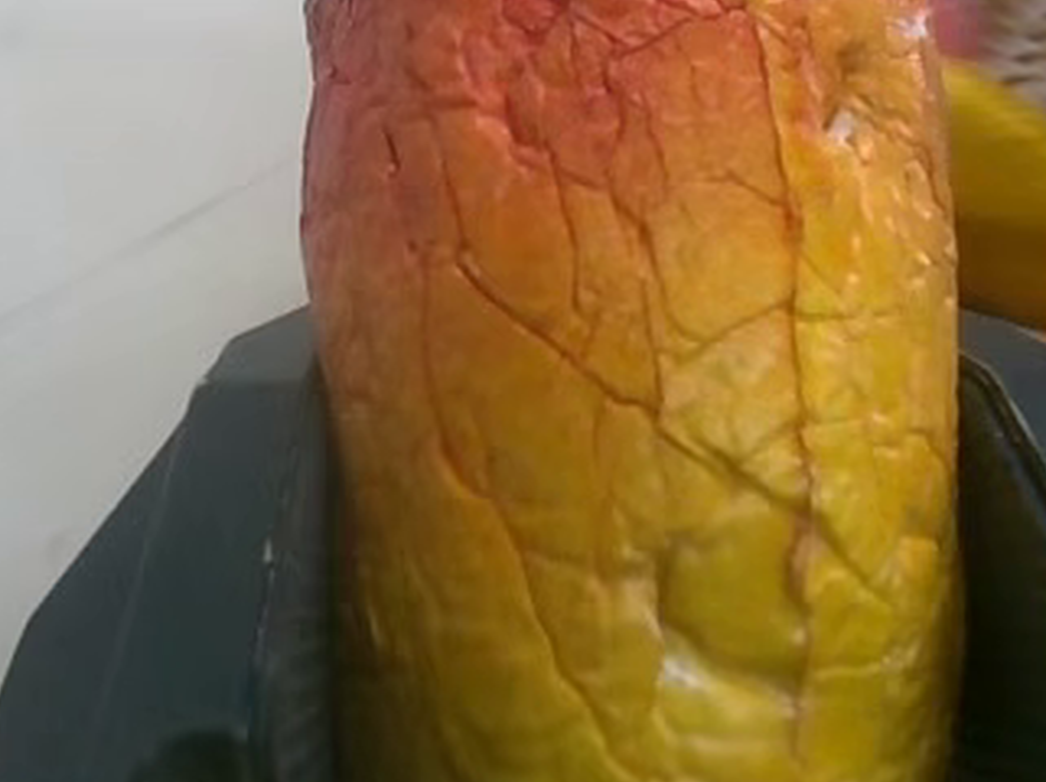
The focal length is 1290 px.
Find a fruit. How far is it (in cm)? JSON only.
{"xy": [637, 239], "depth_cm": 6.4}
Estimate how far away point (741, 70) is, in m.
0.067
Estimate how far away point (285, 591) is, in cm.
6.3
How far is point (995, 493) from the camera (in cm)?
6.9
